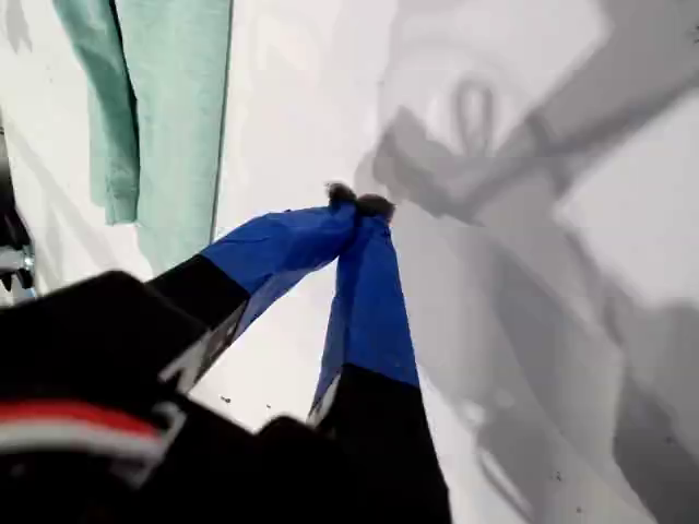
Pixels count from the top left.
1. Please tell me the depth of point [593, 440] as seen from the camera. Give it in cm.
It's about 15.1 centimeters away.
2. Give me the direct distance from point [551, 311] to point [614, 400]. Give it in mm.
Approximately 28 millimeters.
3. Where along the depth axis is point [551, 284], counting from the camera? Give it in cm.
Roughly 14.9 centimeters from the viewpoint.
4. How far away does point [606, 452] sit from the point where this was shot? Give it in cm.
That's 14.9 centimeters.
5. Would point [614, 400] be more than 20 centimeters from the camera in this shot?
Nope
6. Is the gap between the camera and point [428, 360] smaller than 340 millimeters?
Yep
